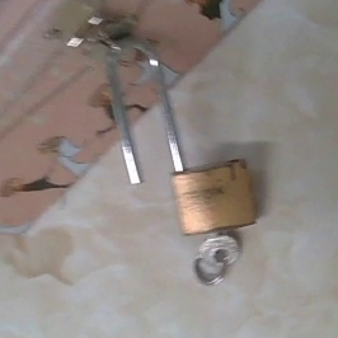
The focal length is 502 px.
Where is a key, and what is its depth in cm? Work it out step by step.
Location: (216, 258)
Edge pixels: (199, 280), (231, 234)
Apparent size = √((231 − 199)² + (280 − 234)²) = 56 px
True size ≈ 2.4 cm
Depth = focal length × true size / apparent size = 502 × 2.4 / 56 = 21.5 cm
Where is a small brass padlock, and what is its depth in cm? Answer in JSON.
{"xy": [212, 197], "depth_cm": 19.4}
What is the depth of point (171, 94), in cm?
23.2
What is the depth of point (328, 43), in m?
0.201
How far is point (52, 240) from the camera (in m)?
0.250
